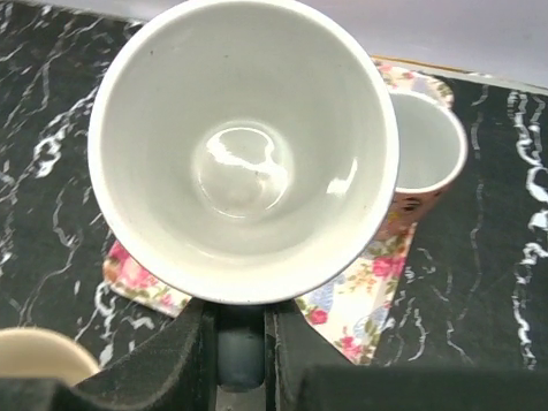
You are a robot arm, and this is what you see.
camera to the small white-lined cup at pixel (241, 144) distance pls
145 millimeters
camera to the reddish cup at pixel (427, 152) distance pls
360 millimeters
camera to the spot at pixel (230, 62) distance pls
125 millimeters
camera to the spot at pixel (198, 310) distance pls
115 millimeters
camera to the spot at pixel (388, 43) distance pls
514 millimeters
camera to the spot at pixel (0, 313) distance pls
375 millimeters
